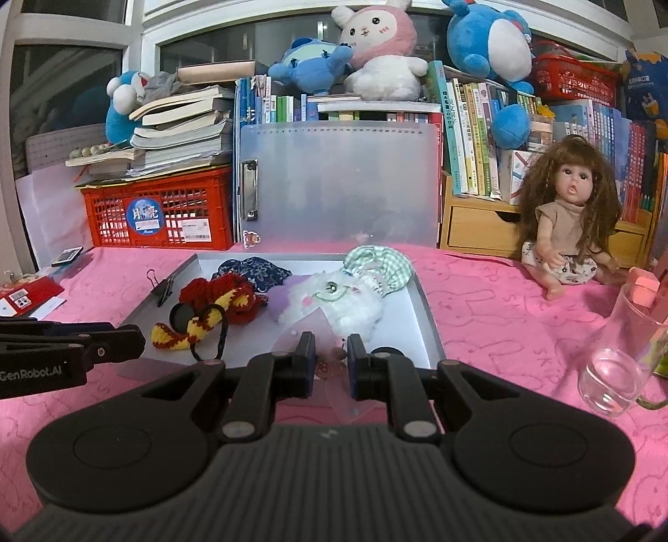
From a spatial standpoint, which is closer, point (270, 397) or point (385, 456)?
point (385, 456)

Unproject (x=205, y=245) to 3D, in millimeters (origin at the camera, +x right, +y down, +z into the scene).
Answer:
(-231, -38, 541)

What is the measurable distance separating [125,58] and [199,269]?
696 millimetres

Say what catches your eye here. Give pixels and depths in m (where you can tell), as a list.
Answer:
- glass (613, 358)
- doll (563, 233): 0.378 m
- white plush (338, 304): 0.275 m
- small clear packet (330, 367)
- shallow grey tray (426, 308): 0.297 m

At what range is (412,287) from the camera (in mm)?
362

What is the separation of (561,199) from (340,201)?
36.2 centimetres

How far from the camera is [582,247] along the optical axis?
14.69 inches

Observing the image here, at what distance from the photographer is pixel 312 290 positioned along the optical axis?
282 millimetres

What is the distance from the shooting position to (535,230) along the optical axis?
1.380 ft

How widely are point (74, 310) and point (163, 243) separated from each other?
251 millimetres

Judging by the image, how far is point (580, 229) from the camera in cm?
37.1

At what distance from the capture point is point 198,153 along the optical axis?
470 mm

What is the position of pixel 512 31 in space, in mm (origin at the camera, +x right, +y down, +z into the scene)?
(345, -446, 387)

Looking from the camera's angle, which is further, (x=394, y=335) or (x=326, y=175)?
(x=326, y=175)

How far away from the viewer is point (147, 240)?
55.7 cm

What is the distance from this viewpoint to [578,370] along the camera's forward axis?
0.221 metres

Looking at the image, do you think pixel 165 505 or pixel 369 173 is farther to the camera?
pixel 369 173

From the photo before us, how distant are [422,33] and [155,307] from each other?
737 mm
